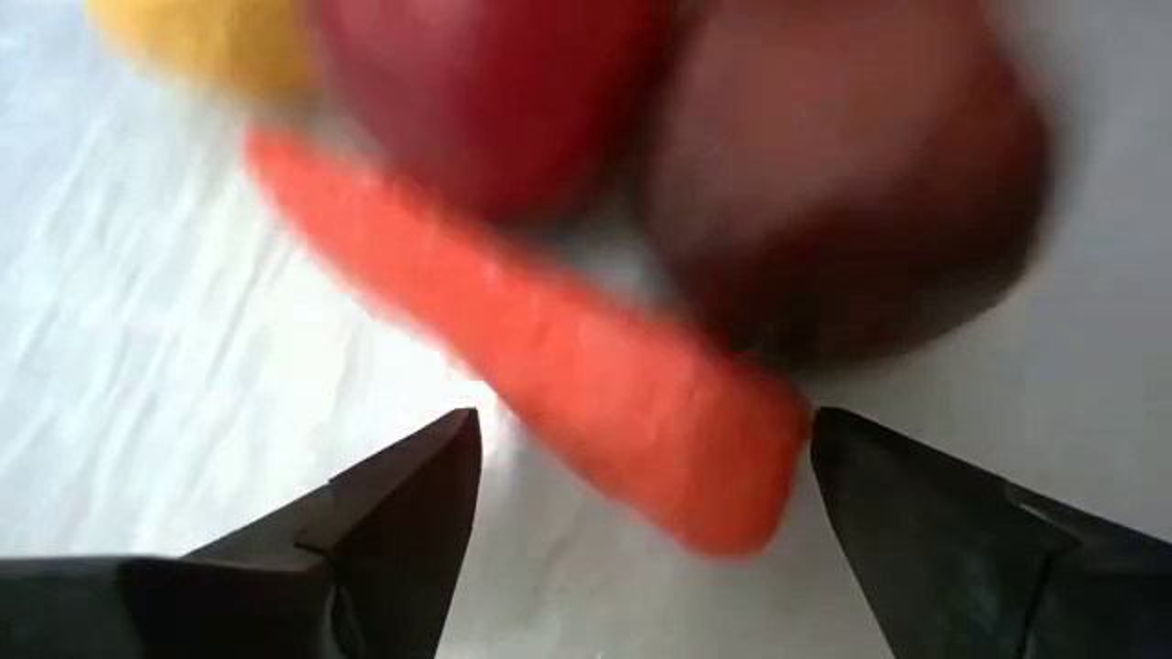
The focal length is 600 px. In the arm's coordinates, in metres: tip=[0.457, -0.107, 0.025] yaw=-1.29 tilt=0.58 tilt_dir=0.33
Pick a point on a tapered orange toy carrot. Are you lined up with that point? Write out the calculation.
Tapered orange toy carrot: pixel (533, 348)
Spot straight below the gripper: (646, 438)
Gap right in the picture ≈ -0.021 m
Gap up in the picture ≈ 0.017 m
Picture right, in the arm's axes = (cos(yaw), sin(yaw)) = (cos(-1.29), sin(-1.29)) = (0.277, -0.961)
Picture up, in the arm's axes = (-sin(yaw), cos(yaw)) = (0.961, 0.277)
Move = gap right × picture right + gap up × picture up = -0.021 × (0.277, -0.961) + 0.017 × (0.961, 0.277) = (0.011, 0.025) m
Target = tip + move = (0.457, -0.107) + (0.011, 0.025) = (0.468, -0.082) m
Length of the move = √(0.011² + 0.025²) = 0.027 m
Lined up (within 0.02 m)? 0.027 ≥ 0.02, so no
